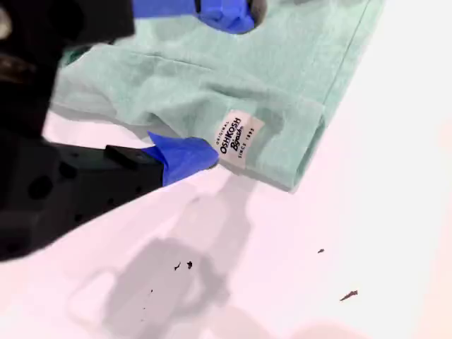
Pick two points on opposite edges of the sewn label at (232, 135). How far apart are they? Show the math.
Physical size: about 1.7 cm
Edge pixels: (218, 129), (251, 144)
Size in the image = sqrt((251 - 218)^2 + (144 - 129)^2) = 36 px
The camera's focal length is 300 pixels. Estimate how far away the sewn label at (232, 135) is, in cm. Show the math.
Distance from the camera = focal length * physical size / size in the image = 300 * 1.7 / 36 = 14.2 cm
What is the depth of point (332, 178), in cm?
13.1
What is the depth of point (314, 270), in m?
0.12
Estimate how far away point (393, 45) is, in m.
0.14
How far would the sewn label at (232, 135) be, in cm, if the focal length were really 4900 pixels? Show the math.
Distance from the camera = focal length * physical size / size in the image = 4900 * 1.7 / 36 = 231.4 cm
